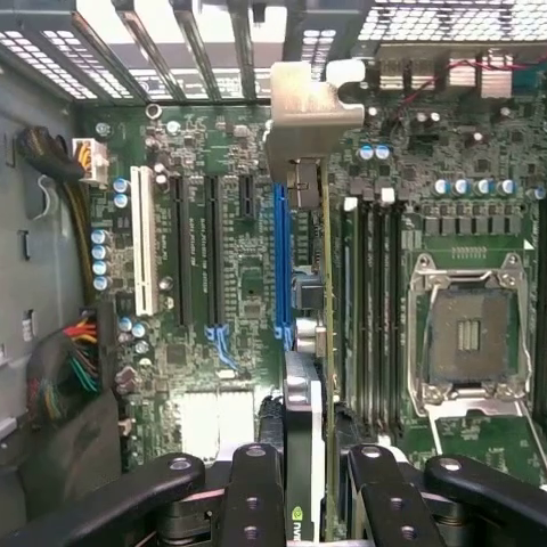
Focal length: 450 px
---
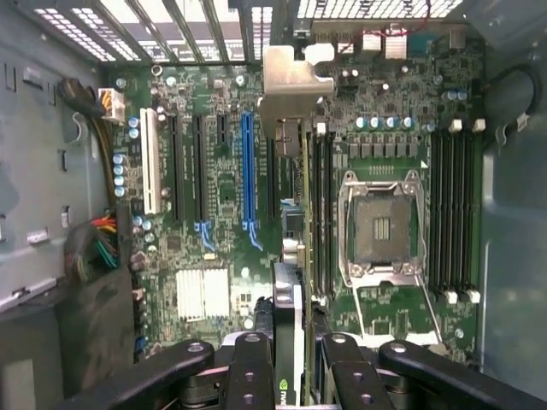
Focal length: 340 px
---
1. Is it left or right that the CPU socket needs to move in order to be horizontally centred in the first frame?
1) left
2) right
1) left
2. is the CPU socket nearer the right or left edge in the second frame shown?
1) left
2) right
2) right
